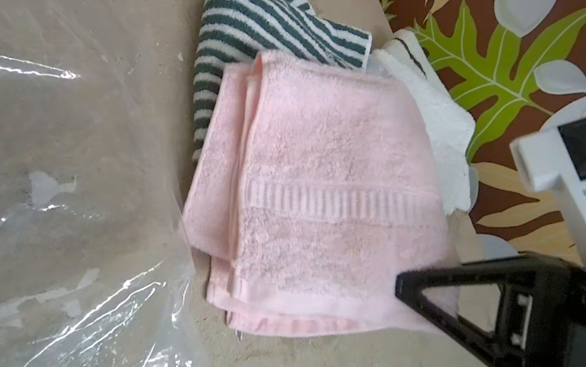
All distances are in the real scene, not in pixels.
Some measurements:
point-to-point distance point (x=199, y=22)–point (x=556, y=266) = 325 millimetres
point (x=116, y=42) camera distance = 306 millimetres
point (x=199, y=22) distance from viewpoint = 375 millimetres
